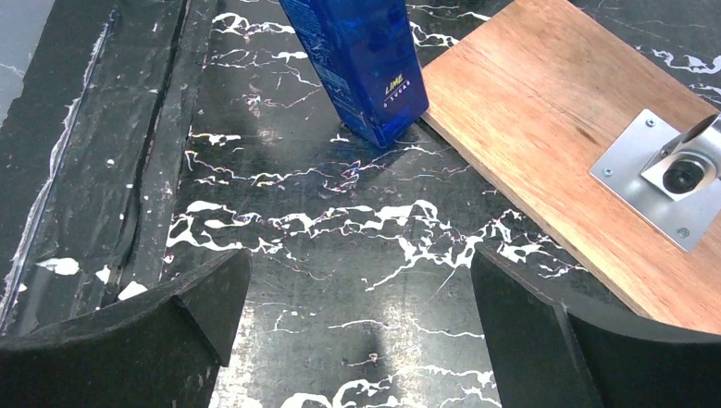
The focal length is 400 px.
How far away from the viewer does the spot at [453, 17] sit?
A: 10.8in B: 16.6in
B
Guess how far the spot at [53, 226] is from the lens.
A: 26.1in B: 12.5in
B
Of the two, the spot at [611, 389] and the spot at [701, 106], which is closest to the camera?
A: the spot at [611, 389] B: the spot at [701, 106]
A
